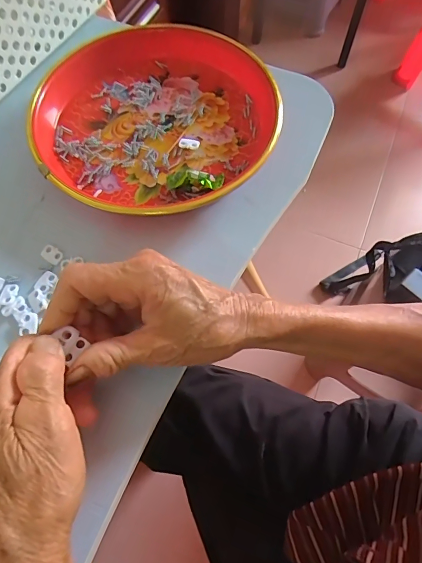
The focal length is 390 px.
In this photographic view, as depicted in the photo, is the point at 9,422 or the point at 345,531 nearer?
the point at 9,422

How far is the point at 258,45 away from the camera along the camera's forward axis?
64.32 inches

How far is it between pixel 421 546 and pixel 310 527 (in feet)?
0.307

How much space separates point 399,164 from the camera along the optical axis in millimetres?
1340

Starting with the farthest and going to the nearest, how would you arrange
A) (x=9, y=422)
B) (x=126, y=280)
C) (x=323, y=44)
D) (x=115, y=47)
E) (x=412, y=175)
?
(x=323, y=44) > (x=412, y=175) > (x=115, y=47) > (x=126, y=280) > (x=9, y=422)

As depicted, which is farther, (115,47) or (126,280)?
(115,47)

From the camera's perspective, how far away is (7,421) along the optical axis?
18.7 centimetres

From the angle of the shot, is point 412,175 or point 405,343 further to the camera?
point 412,175

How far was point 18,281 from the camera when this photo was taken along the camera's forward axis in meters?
0.301

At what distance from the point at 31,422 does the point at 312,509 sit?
0.270 meters

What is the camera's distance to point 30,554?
16.9 cm

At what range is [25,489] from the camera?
0.572 feet

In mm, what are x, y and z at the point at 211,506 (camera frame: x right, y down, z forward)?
(1, 248, 429)

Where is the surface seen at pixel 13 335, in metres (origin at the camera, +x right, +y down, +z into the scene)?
(-0.145, 0.040, 0.284)

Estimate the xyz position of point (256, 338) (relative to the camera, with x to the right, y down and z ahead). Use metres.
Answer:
(0.029, 0.036, 0.243)

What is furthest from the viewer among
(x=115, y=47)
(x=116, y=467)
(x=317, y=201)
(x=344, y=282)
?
(x=317, y=201)

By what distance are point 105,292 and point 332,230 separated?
1.109m

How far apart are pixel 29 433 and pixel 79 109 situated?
0.308 metres

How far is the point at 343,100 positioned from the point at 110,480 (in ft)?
4.871

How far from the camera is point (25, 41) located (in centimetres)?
36.8

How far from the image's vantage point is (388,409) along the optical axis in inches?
15.27

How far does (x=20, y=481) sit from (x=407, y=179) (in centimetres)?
149.6

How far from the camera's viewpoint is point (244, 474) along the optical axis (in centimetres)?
37.4
